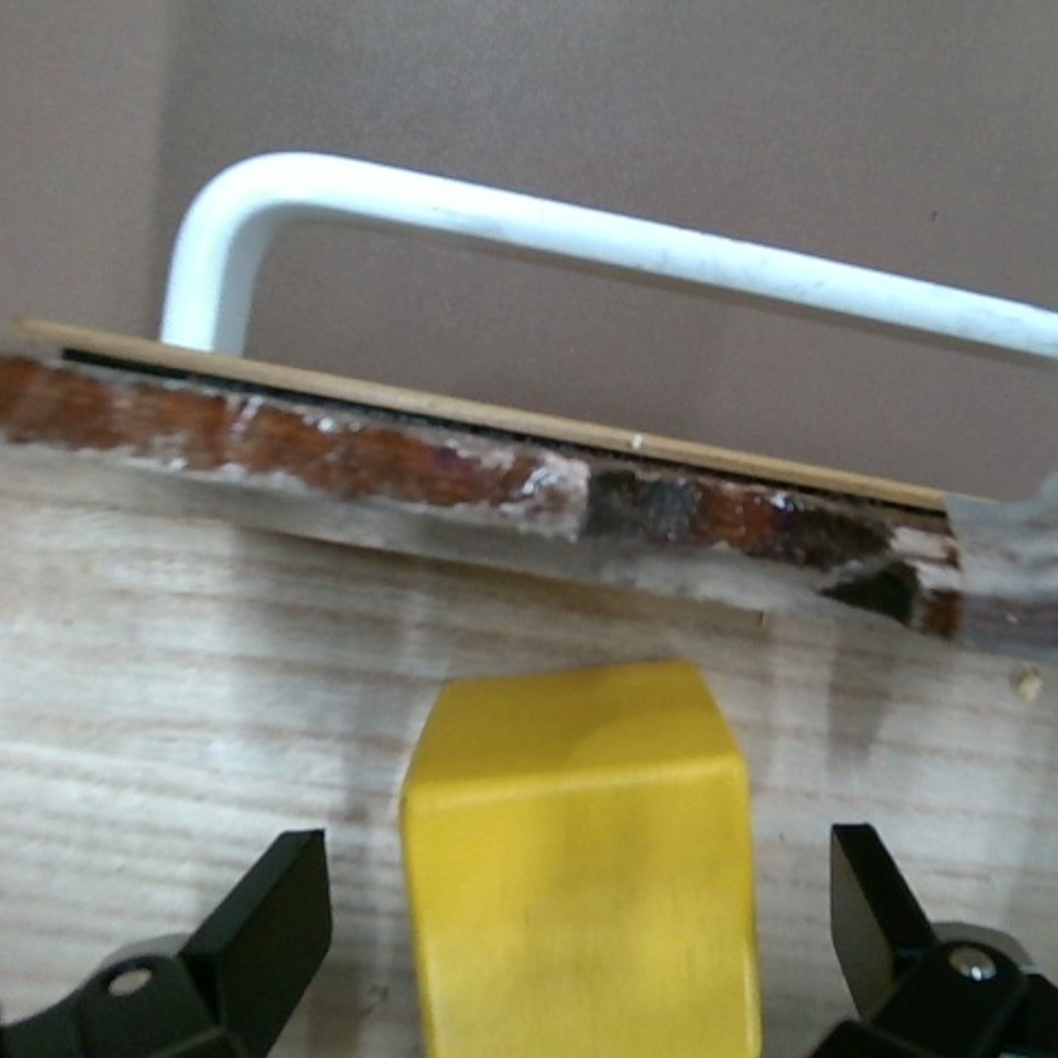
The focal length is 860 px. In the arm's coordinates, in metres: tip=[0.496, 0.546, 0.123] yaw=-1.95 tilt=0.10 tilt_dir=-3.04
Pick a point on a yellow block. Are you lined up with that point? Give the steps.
Yellow block: pixel (578, 860)
Where the gripper would land: (579, 842)
Error right in the picture ~ 0.000 m
Error up in the picture ~ 0.025 m (measured in the arm's xy plane; from this camera angle, the point appears below the landing spot)
Picture right, in the arm's axes = (cos(yaw), sin(yaw)) = (cos(-1.95), sin(-1.95)) = (-0.370, -0.929)
Picture up, in the arm's axes = (-sin(yaw), cos(yaw)) = (0.929, -0.370)
Move = error right * picture right + error up * picture up = 0.000 * (-0.370, -0.929) + 0.025 * (0.929, -0.370) = (0.023, -0.009) m
Target = tip + move = (0.496, 0.546) + (0.023, -0.009) = (0.519, 0.537) m
Distance to move = sqrt(0.023**2 + (-0.009)**2) = 0.025 m
Lined up (within 0.02 m)? 0.025 >= 0.02, so no
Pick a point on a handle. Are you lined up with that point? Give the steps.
Handle: pixel (695, 256)
Where the gripper would land: (579, 842)
Error right in the picture ~ 0.018 m
Error up in the picture ~ 0.105 m
Picture right, in the arm's axes = (cos(yaw), sin(yaw)) = (cos(-1.95), sin(-1.95)) = (-0.370, -0.929)
Picture up, in the arm's axes = (-sin(yaw), cos(yaw)) = (0.929, -0.370)
Move = error right * picture right + error up * picture up = 0.018 * (-0.370, -0.929) + 0.105 * (0.929, -0.370) = (0.091, -0.056) m
Target = tip + move = (0.496, 0.546) + (0.091, -0.056) = (0.587, 0.490) m
Distance to move = sqrt(0.091**2 + (-0.056)**2) = 0.107 m
Lined up (within 0.02 m)? 0.107 >= 0.02, so no
